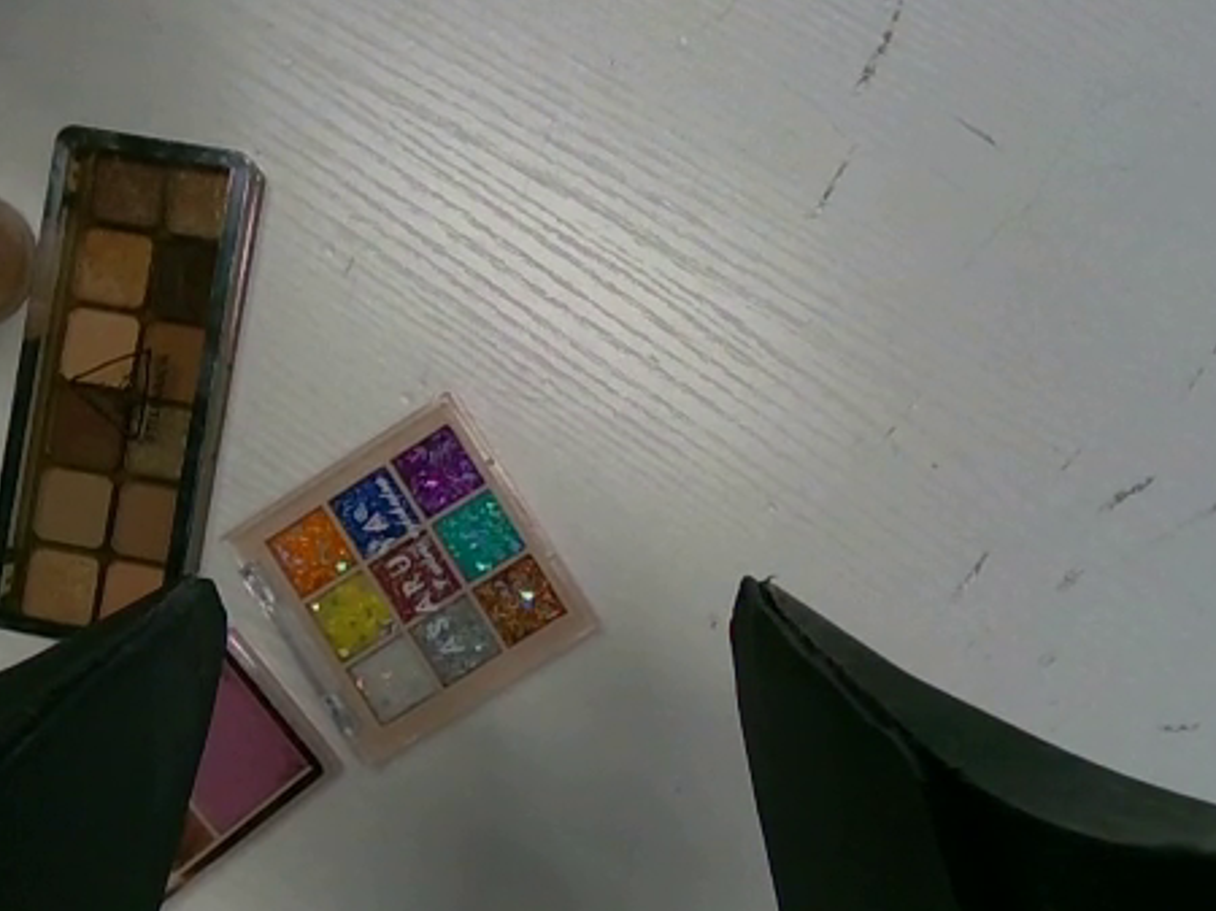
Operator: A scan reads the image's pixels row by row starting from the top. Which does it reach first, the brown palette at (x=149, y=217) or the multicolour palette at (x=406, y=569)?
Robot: the brown palette
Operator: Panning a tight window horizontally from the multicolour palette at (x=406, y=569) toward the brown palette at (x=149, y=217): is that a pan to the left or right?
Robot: left
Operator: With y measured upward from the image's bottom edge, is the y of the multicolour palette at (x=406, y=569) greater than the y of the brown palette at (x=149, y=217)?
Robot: no
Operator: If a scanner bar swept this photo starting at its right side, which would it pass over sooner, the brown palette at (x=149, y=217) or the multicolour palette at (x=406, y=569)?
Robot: the multicolour palette
